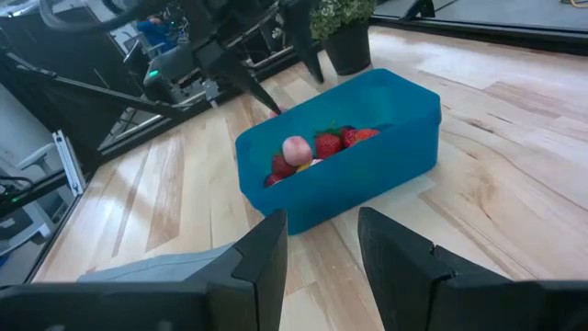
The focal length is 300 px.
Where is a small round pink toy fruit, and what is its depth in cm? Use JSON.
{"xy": [297, 151], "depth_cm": 31.6}
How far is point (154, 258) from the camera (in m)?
0.34
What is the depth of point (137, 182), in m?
0.53
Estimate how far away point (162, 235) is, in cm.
37.2
